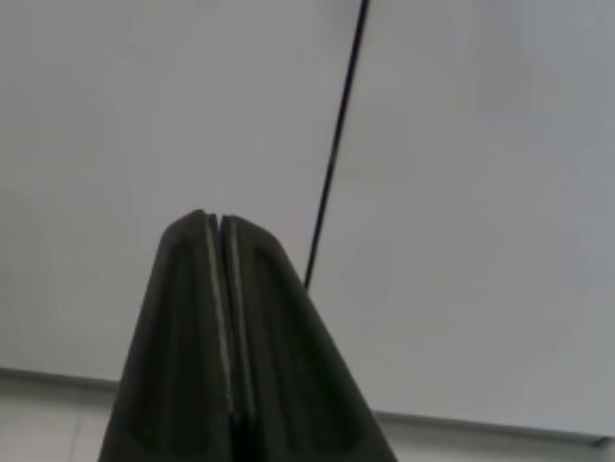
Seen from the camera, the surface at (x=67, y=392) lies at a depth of 76.2cm.
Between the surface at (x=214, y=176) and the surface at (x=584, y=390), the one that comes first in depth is the surface at (x=214, y=176).
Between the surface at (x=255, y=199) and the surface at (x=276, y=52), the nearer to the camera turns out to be the surface at (x=276, y=52).
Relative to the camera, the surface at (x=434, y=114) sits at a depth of 43.3cm.
